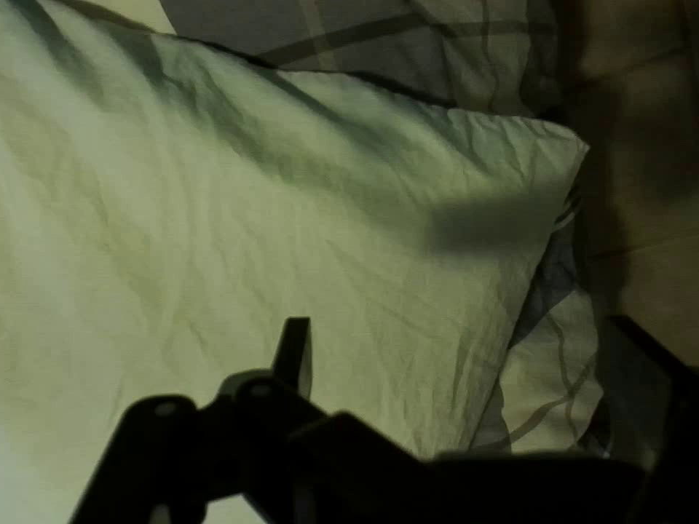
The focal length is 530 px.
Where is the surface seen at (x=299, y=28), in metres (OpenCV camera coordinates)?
(-0.029, -0.137, 0.314)

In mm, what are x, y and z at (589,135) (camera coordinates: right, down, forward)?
(411, -217, 912)

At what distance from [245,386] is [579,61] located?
0.935 meters

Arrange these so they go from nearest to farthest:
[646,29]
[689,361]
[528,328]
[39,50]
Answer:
[39,50], [528,328], [646,29], [689,361]

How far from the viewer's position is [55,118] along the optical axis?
28.3 centimetres

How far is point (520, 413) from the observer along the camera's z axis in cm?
40.2

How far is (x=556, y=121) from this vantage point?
0.495 m

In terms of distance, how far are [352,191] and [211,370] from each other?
131mm

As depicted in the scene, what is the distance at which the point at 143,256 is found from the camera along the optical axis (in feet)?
0.968

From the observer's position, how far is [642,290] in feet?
3.182

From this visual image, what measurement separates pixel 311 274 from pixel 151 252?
88 mm

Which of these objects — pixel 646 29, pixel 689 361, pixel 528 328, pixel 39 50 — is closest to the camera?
pixel 39 50

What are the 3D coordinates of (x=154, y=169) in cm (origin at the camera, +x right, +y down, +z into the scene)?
(-10.2, -4.9, 28.3)

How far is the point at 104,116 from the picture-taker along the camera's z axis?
0.280 m

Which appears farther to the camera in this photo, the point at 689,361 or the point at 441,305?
the point at 689,361

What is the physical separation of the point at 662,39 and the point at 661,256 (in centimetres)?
36.2

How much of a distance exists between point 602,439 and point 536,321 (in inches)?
8.28

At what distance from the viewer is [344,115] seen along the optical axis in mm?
290

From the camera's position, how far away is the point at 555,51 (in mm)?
527

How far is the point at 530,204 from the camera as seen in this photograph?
299 millimetres

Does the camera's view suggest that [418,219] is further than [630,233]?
No

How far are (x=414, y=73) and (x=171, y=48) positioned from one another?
0.143 metres

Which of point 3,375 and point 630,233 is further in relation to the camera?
point 630,233
